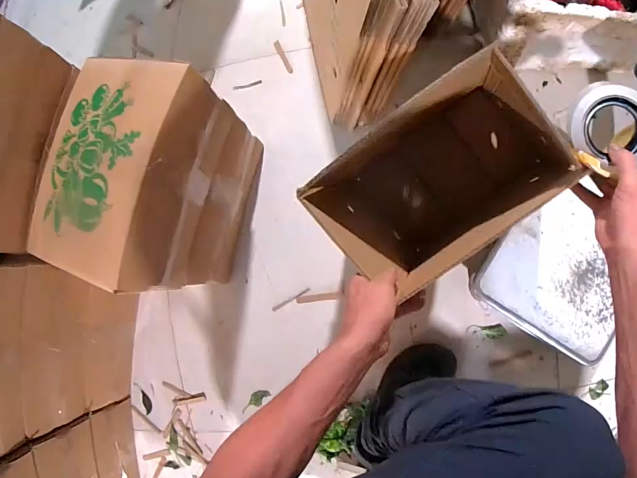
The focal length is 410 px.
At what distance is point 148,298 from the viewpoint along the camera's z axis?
84.1 cm

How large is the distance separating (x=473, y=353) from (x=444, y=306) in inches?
4.16

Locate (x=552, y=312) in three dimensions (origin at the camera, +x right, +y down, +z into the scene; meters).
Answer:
(0.394, 0.123, 0.598)

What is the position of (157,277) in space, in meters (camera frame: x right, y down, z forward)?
(-0.223, 0.045, 0.522)

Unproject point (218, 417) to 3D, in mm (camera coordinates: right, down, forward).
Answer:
(-233, 364, 790)

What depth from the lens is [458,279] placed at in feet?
2.408

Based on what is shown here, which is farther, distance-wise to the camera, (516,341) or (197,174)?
(516,341)

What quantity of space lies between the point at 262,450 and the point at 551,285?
534mm

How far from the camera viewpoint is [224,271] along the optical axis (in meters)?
0.741

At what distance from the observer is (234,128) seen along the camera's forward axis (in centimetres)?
65.0

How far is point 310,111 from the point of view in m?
0.803

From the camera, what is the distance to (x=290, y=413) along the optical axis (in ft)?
1.273

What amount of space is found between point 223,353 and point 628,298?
72.3 centimetres

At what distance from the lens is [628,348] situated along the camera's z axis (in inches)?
11.66

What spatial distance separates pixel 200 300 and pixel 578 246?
2.428 ft

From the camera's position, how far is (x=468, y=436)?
0.976ft

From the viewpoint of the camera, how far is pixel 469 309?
0.719m

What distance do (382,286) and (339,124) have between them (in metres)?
0.420

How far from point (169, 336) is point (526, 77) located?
0.932m
